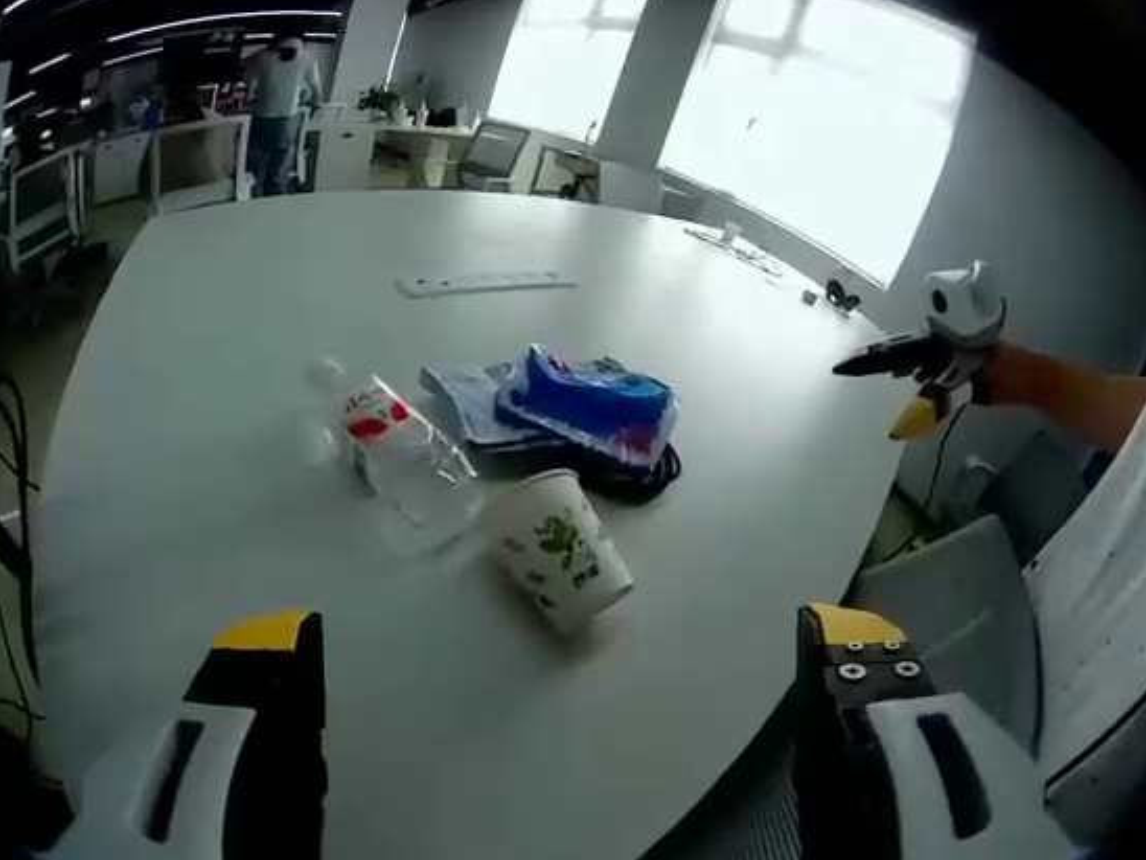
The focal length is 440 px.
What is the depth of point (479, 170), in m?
2.45
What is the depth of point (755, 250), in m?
1.76
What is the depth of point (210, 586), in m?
0.19
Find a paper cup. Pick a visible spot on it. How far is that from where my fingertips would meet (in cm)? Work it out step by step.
Where the fingertips would meet: pixel (551, 592), depth ≈ 12.4 cm
Paper cup: pixel (544, 530), depth ≈ 24.2 cm
Forward = object depth − fingertip depth = 24.2 − 12.4 = 11.8 cm
Right of the fingertips ≈ -0.6 cm
Down from the fingertips ≈ 1.0 cm
Distance = √(forward² + right² + down²) = √(11.8² + (-0.6)² + 1.0²) = 11.9 cm
